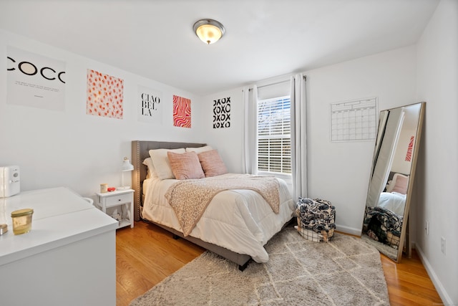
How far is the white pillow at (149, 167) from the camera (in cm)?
280.9
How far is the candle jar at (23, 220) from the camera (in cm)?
80.3
